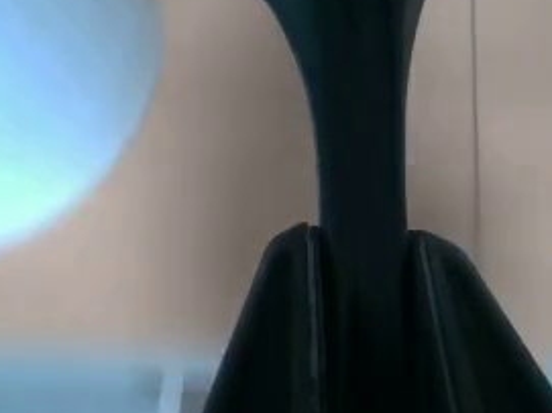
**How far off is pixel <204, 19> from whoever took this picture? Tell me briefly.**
Roughly 35.3 centimeters.

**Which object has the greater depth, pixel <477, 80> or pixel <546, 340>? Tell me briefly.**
Farther: pixel <477, 80>

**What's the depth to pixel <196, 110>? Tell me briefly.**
I'd estimate 32.7 centimeters.

